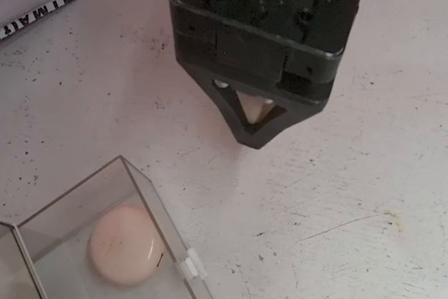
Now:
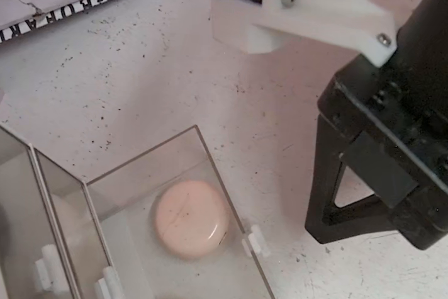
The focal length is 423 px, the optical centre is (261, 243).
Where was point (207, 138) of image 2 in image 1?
[133, 162]
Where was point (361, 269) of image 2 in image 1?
[294, 272]
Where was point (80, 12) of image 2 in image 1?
out of view
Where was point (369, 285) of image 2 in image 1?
[304, 287]
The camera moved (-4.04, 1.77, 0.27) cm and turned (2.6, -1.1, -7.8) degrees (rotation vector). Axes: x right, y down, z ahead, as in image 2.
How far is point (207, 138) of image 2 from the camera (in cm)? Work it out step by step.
Same point in image 1: (133, 162)
Lens distortion: small, but non-square pixels can throw off triangulation
Depth by eye ≈ 30.8 cm
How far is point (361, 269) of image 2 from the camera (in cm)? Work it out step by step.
Same point in image 1: (294, 272)
Lens distortion: small
With the camera's turn undone = (294, 272) rotated by (-2.6, 1.1, 7.8) degrees = (297, 296)
Disparity in x = 297 - 361 = -64 px
Pixels from centre = 297 - 261 = 36 px
Depth = (focal length * move right - pixels from centre * move ahead) / disparity = (423 * (-4.04) - 36 * 0.27) / (-64) = (-1708.92 - 9.72) / (-64) = -1718.64 / (-64) = 26.9 cm
